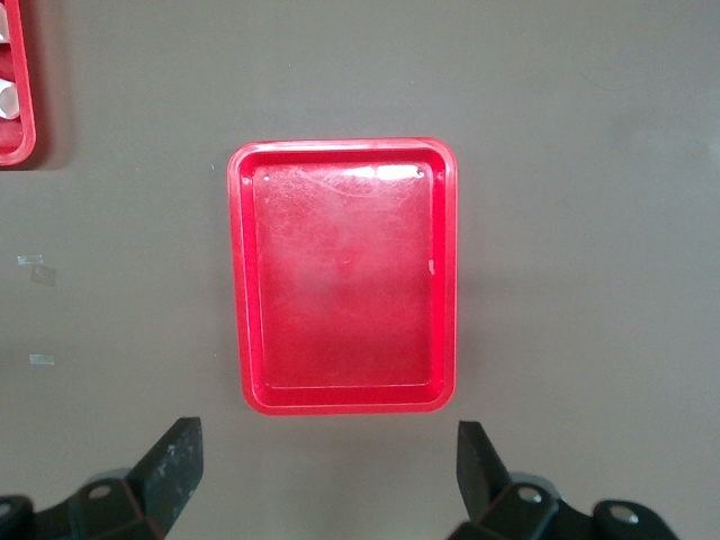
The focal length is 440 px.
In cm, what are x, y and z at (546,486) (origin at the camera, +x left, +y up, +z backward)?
(-25.1, -29.4, -59.1)

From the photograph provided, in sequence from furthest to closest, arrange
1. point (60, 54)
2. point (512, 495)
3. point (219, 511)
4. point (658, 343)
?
point (219, 511) > point (658, 343) > point (60, 54) > point (512, 495)

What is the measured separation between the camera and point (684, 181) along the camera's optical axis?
1.729 ft

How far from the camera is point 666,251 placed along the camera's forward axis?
54.0cm

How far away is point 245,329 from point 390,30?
0.391 metres

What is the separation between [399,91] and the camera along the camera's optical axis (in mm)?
512

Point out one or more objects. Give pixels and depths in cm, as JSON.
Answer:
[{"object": "red tray", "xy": [343, 281], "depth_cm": 54.6}]

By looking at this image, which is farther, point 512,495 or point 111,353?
point 111,353

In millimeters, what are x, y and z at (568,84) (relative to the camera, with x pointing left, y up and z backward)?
(-243, 221, -510)

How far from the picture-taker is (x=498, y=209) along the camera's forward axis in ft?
1.750

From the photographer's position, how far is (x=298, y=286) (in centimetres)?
54.7

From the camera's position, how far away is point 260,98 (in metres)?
0.514

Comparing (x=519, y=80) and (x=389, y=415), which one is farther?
(x=389, y=415)

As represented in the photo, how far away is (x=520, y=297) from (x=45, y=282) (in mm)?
604

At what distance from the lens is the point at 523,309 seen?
0.553 m

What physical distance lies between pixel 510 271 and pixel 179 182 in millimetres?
423

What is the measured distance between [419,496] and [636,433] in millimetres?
304

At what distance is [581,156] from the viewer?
20.59 inches
